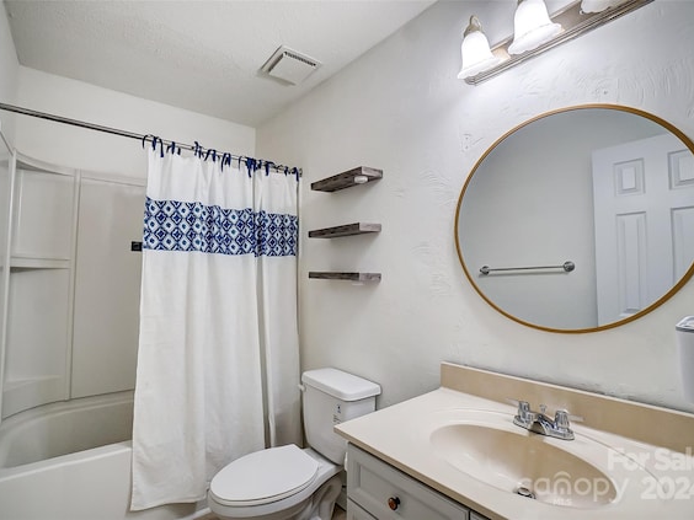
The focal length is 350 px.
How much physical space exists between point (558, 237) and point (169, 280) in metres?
1.69

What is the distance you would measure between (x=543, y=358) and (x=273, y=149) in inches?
87.7

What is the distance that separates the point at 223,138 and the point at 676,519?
2.95 metres

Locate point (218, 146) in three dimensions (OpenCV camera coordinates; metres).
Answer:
(-0.99, -0.87, 2.69)

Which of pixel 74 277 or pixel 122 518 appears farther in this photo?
pixel 74 277

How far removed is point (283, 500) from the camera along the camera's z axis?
1373 millimetres

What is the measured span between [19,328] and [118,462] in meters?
1.03

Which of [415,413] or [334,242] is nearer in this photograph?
[415,413]

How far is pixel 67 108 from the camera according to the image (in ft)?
6.95

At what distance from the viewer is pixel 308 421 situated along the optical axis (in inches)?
72.8

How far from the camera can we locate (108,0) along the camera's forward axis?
150 centimetres

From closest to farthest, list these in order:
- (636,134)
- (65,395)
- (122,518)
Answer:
(636,134) → (122,518) → (65,395)

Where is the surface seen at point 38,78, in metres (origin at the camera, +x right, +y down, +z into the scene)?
(-1.81, -1.07, 2.03)

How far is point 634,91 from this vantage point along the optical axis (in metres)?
1.00

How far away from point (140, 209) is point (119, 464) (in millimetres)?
1538

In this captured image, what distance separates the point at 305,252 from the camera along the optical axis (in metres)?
2.26

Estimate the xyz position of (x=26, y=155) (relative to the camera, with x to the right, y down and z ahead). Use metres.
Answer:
(-1.84, -0.60, 1.98)

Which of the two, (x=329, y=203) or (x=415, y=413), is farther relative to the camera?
(x=329, y=203)

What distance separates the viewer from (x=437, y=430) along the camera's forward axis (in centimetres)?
105

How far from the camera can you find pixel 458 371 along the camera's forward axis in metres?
1.34

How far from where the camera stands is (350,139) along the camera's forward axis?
1.94 meters

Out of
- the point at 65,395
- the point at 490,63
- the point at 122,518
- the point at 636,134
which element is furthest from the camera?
the point at 65,395

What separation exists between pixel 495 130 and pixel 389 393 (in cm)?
121
